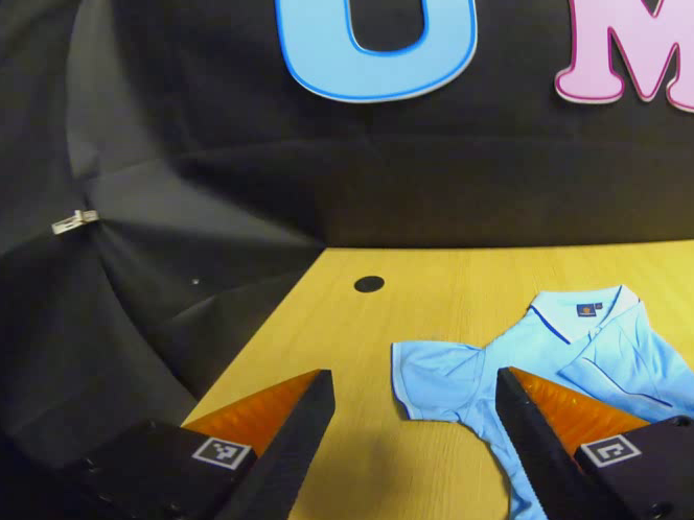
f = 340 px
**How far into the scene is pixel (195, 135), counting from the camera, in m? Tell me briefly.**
The photo places pixel (195, 135) at a depth of 0.569 meters.

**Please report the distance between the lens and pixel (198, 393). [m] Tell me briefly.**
The depth of pixel (198, 393) is 0.682 meters.

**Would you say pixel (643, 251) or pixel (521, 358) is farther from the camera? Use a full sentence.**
Given pixel (643, 251) and pixel (521, 358), the farther one from the lens is pixel (643, 251).

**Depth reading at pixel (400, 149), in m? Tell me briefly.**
The distance between the lens and pixel (400, 149) is 0.508 meters.

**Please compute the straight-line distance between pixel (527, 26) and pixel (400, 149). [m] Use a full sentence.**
In the real scene, pixel (527, 26) and pixel (400, 149) are separated by 0.305 meters, point to point.

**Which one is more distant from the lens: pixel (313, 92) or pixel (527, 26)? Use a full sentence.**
Comparing how far pixel (313, 92) and pixel (527, 26) are from the camera, the farther is pixel (313, 92).

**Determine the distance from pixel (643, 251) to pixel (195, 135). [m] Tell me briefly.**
From pixel (643, 251) to pixel (195, 135) it is 0.924 meters.

